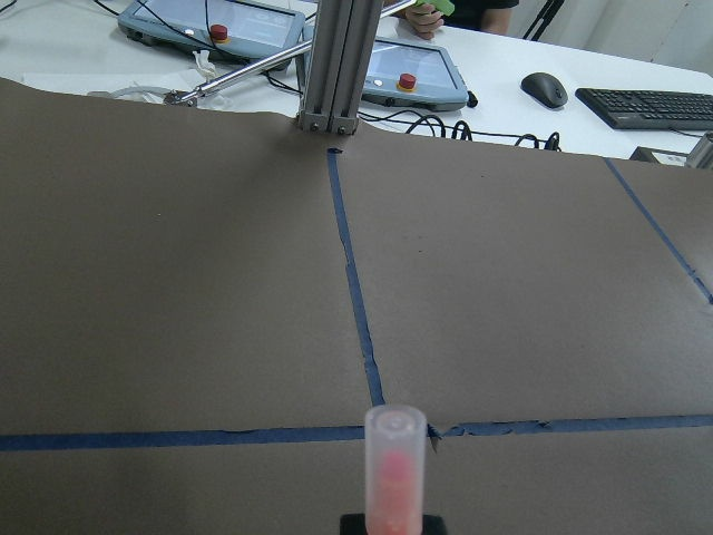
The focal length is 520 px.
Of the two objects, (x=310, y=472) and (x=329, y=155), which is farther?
(x=329, y=155)

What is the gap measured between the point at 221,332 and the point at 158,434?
88 millimetres

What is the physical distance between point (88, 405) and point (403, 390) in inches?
8.48

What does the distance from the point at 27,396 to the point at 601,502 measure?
390mm

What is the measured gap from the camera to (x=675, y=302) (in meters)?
0.533

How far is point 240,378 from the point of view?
36.8cm

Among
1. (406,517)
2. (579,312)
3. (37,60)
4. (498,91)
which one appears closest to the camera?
(406,517)

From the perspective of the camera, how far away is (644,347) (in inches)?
18.82

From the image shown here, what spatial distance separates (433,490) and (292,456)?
9.6 centimetres

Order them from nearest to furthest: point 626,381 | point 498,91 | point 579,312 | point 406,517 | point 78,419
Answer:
point 406,517 → point 78,419 → point 626,381 → point 579,312 → point 498,91

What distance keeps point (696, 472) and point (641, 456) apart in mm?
46

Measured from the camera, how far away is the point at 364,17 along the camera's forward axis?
1.689 feet

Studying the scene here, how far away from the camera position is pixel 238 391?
0.361m

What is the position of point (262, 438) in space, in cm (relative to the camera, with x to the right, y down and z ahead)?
(-6.2, 11.1, 34.1)

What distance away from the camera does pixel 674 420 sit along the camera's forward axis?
1.395 ft

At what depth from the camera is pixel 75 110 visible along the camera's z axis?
540 mm

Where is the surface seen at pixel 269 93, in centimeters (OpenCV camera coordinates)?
(-14.4, -29.0, 84.9)

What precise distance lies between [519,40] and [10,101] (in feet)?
3.758

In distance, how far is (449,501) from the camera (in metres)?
0.339

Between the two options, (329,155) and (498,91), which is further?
(498,91)

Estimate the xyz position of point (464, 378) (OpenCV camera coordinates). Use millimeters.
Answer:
(85, 85, 410)

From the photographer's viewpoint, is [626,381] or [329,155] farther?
[329,155]

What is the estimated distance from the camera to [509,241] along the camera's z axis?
21.46 inches
